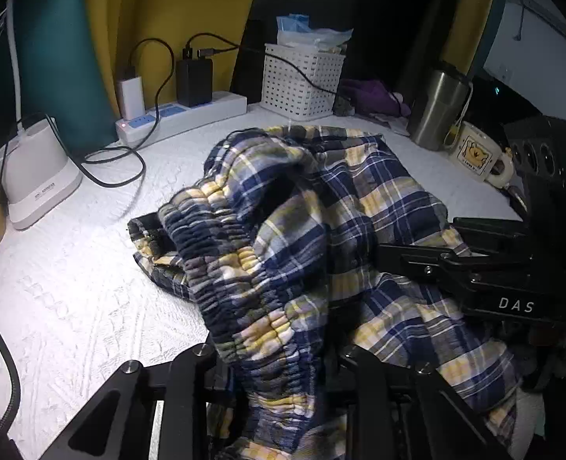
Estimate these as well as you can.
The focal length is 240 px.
Estimate how far the surface at (235, 298) lies from the surface at (325, 392) in the physical scene. approx. 4.4 cm
Please tell me the depth of the surface at (238, 419) as seen from the camera. approx. 7.7 cm
ok so the surface at (316, 264) and the surface at (439, 147), which one is further away from the camera in this shot the surface at (439, 147)
